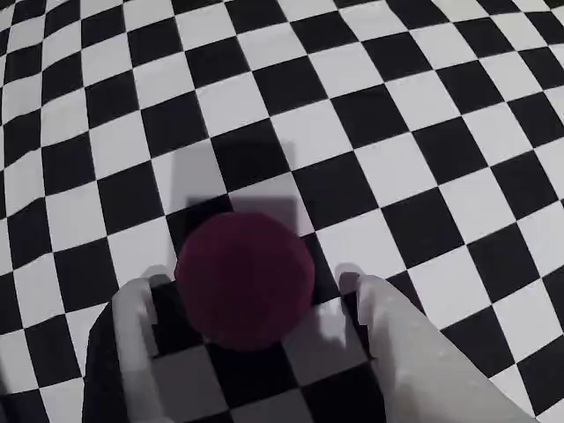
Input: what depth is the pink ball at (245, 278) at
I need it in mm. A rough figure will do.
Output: 107
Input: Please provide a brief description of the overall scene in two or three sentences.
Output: The photo shows a surface covered with a black and white checkered pattern. A round, dark maroon object is in view, with the gripper's two fingers visible near the bottom of the picture.
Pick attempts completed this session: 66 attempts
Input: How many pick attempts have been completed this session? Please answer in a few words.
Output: 66 attempts
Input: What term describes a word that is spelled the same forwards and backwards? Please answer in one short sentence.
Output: Such a word is called a palindrome.
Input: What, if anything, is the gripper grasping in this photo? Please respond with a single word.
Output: Nothing
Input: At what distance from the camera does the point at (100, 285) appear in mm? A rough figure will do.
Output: 133
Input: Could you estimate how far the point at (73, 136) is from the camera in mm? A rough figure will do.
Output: 151
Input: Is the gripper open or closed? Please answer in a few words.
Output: The gripper is open.
